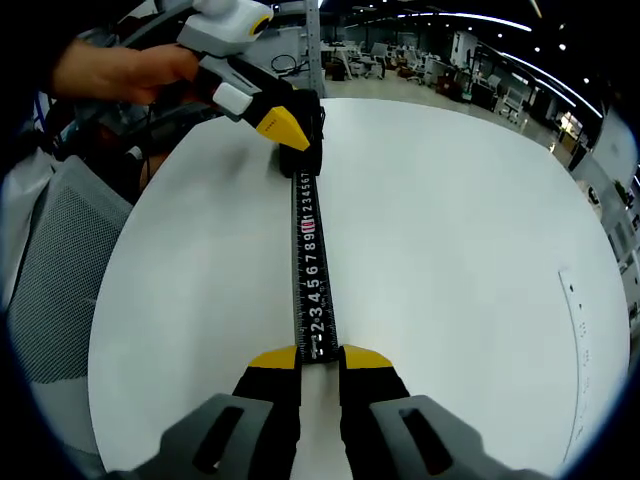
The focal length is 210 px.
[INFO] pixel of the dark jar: not in view
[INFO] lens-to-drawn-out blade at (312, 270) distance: 5.7 inches
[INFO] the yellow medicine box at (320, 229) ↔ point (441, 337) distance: not found
